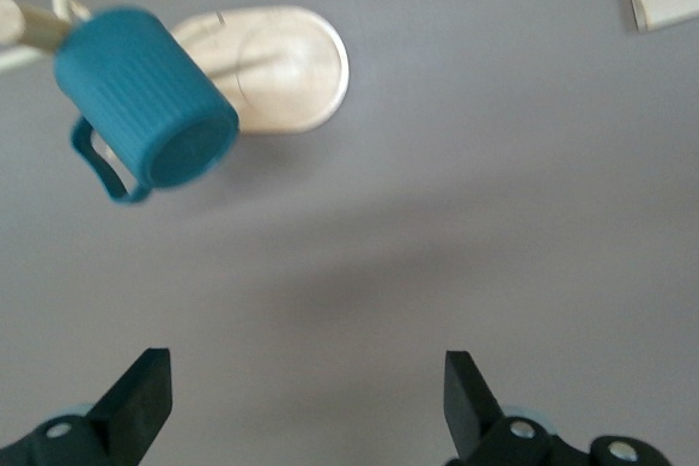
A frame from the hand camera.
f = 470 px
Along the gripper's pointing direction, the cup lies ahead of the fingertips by twelve centimetres.
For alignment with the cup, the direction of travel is left.
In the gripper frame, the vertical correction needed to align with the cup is eleven centimetres up.
